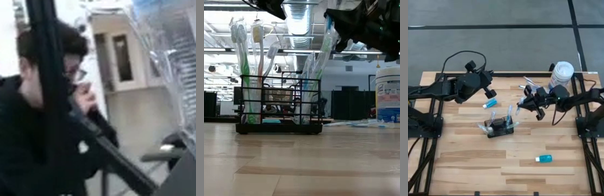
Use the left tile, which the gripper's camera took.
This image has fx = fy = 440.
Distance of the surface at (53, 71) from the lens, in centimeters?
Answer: 68.7 centimeters.
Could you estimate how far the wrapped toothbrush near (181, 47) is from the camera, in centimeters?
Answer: 9.1 centimeters.
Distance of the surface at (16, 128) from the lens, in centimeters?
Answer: 130.7 centimeters.
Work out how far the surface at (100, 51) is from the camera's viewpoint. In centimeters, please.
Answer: 448.5 centimeters.
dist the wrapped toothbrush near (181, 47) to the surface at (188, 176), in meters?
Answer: 0.027 meters.
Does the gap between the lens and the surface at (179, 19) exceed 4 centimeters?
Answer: Yes.
